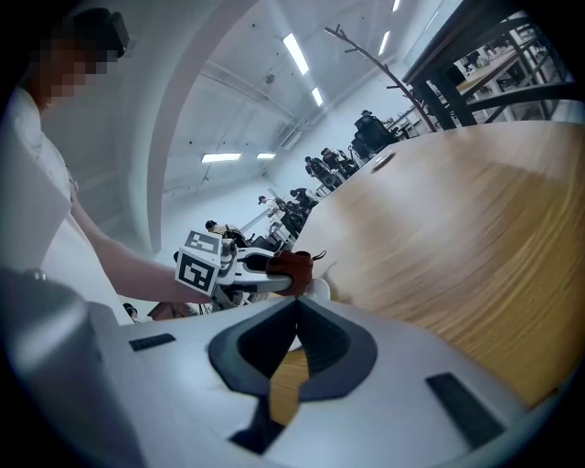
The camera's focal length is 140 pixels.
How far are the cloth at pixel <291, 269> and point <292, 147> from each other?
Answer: 17.1 ft
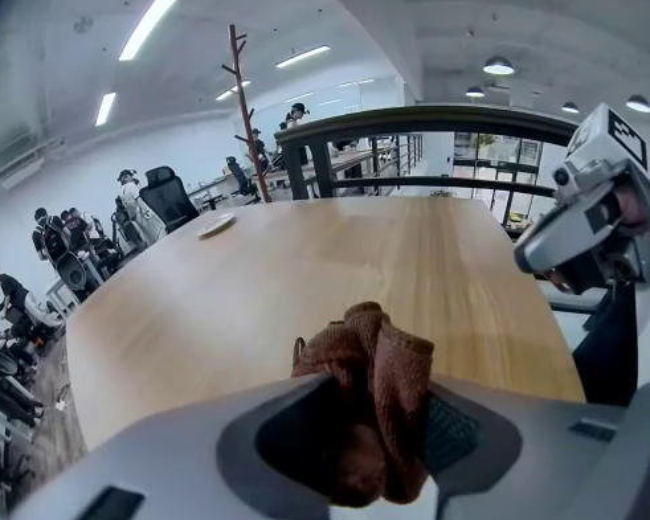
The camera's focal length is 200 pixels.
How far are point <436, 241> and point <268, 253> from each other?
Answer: 1.1 ft
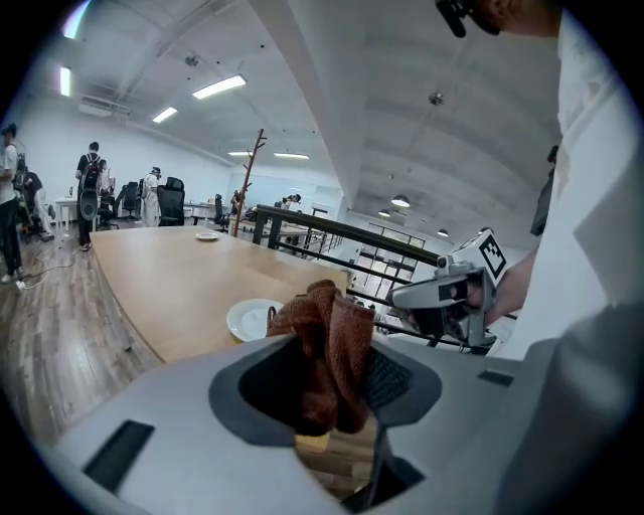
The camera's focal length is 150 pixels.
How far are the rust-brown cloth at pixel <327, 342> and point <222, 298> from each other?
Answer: 1.1 ft
